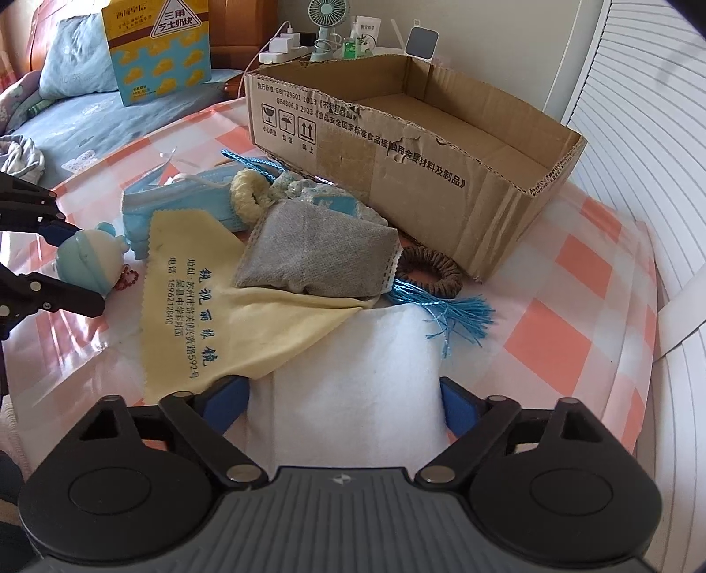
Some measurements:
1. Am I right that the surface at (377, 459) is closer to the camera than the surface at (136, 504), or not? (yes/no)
No.
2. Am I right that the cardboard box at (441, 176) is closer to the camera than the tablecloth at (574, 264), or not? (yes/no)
Yes.
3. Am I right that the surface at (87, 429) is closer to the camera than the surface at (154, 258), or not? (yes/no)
Yes.
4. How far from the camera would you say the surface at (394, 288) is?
That's 180 mm.
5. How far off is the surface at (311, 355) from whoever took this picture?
I'd estimate 159 mm.
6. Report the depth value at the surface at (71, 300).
That's 139 mm.
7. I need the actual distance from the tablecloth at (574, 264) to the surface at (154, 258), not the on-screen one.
My estimate is 308 mm.
